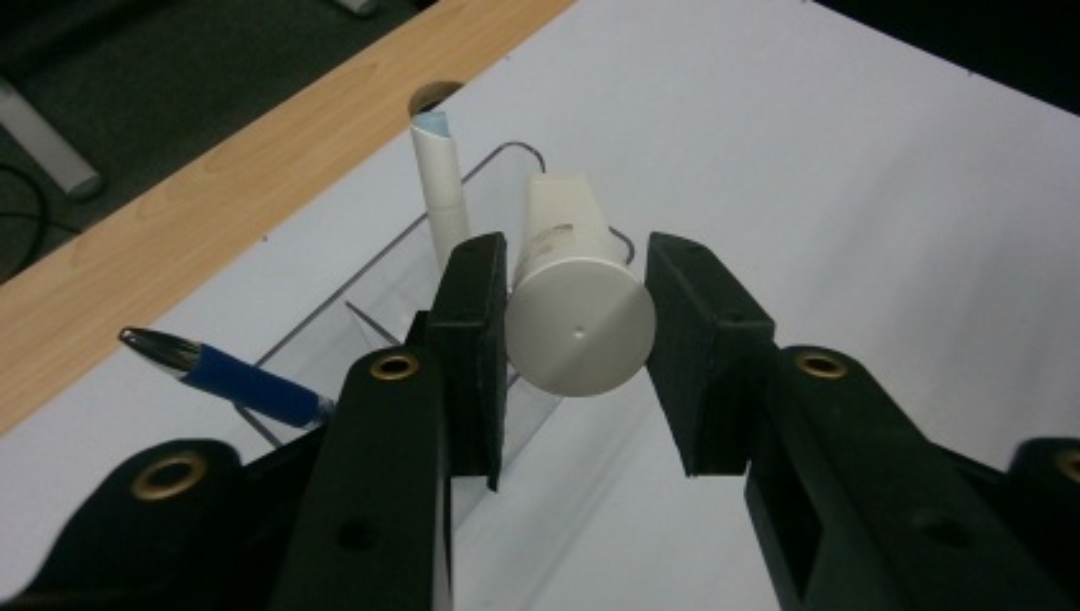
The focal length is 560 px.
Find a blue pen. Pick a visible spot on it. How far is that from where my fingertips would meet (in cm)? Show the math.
Where the fingertips would meet: pixel (589, 315), depth ~ 11.2 cm
Blue pen: pixel (192, 362), depth ~ 13.8 cm
Ahead = object depth - fingertip depth = 13.8 - 11.2 = 2.6 cm
Right of the fingertips ~ -9.7 cm
Down from the fingertips ~ 1.2 cm
Total distance = sqrt(ahead**2 + right**2 + down**2) = sqrt(2.6**2 + (-9.7)**2 + 1.2**2) = 10.1 cm
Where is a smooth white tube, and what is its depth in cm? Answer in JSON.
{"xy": [434, 143], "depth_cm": 16.5}
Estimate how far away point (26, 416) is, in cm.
27.2
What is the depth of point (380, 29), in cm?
140.6
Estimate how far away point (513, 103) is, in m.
0.356
